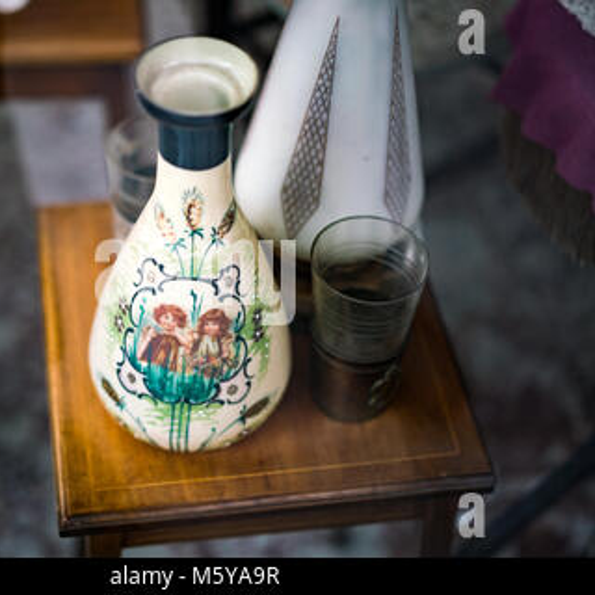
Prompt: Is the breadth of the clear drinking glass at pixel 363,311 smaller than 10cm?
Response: Yep.

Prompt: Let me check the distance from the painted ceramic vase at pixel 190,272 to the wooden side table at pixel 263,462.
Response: 16.6cm.

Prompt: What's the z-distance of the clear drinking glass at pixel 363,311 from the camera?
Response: 87.7cm.

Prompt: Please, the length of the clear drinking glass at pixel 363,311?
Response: 12.8cm.

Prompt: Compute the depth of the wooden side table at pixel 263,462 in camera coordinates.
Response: 94.0cm.

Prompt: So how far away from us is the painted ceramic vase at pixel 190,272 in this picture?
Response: 83.7cm.

